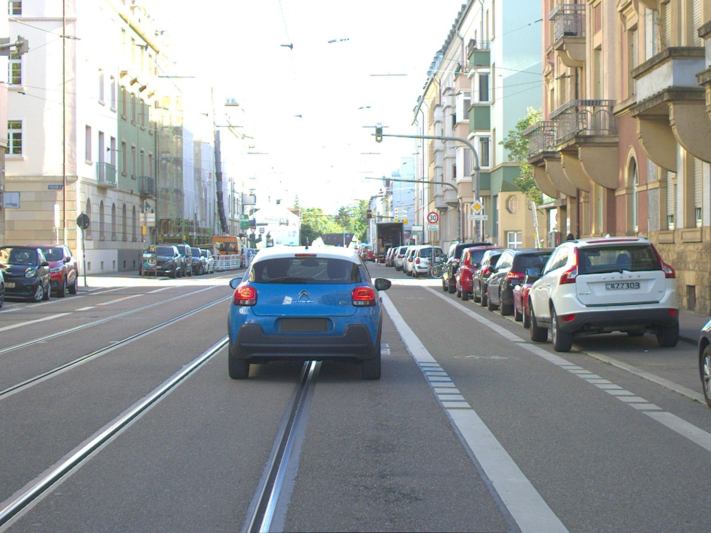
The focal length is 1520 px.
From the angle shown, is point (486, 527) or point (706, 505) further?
point (706, 505)

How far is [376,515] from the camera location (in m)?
8.54

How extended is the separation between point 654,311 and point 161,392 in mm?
8814

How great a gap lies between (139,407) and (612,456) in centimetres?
503

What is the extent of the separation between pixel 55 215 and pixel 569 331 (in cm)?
5240

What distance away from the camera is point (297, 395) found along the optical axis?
15140mm

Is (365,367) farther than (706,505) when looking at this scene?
Yes

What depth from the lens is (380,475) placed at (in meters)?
10.1

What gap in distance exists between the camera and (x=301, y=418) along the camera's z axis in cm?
1338

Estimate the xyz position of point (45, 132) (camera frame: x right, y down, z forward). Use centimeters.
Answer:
(-1456, -628, 7166)

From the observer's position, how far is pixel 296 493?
9.34m

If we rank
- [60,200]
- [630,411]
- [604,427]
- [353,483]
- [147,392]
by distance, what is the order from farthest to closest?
1. [60,200]
2. [147,392]
3. [630,411]
4. [604,427]
5. [353,483]

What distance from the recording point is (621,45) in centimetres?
4097

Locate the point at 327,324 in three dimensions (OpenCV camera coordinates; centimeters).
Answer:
(-29, 59, 1586)

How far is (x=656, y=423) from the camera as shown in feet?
43.6

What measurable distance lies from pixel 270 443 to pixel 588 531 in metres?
3.91

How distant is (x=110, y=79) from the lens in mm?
76688

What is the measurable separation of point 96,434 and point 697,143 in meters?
19.2

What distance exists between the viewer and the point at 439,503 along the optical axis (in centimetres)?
896

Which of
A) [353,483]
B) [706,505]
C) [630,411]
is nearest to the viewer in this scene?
[706,505]

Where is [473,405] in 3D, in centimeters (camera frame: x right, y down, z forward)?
(113, 133, 1464)

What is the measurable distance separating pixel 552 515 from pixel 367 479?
164 cm

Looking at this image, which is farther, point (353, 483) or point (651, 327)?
point (651, 327)
